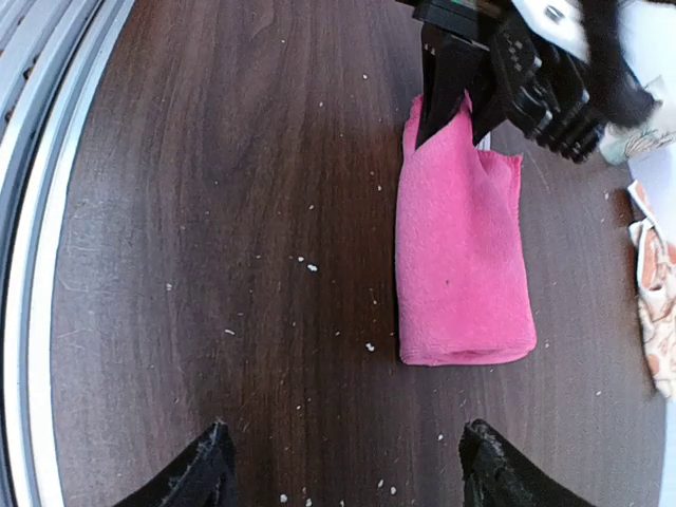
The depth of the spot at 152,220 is 0.15 m.
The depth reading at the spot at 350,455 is 0.16 m.
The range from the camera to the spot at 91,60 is 0.15 m.
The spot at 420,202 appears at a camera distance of 0.17 m.
